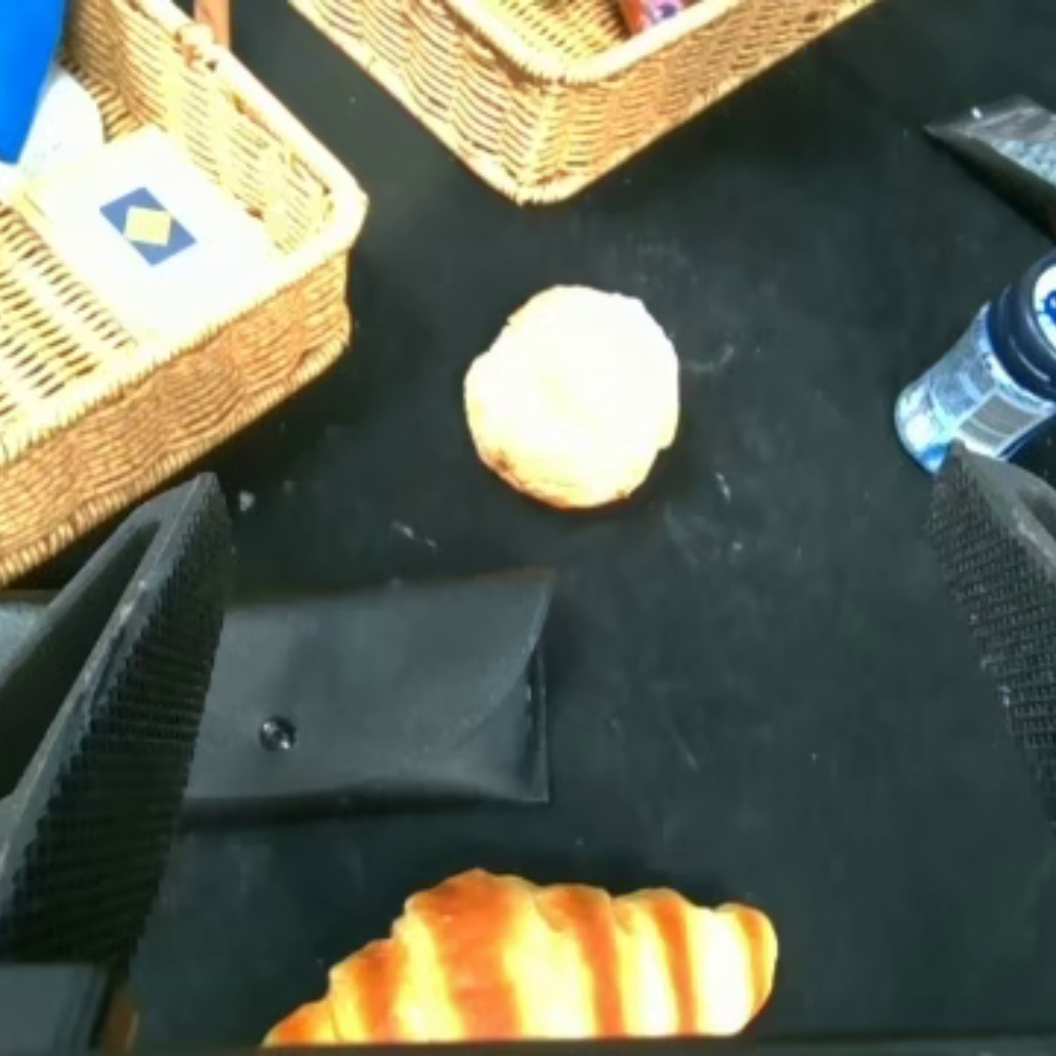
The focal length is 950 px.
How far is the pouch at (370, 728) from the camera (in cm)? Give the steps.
Real span ≈ 6.3 cm
Edges: (362, 594), (375, 808)
Span in the image = sqrt((375 - 362)^2 + (808 - 594)^2) = 214 px
Distance from the camera = focal length * real span / span in the image = 950 * 6.3 / 214 = 28.0 cm
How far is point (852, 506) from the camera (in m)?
0.37
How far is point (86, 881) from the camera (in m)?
0.08
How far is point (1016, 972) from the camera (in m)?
0.30
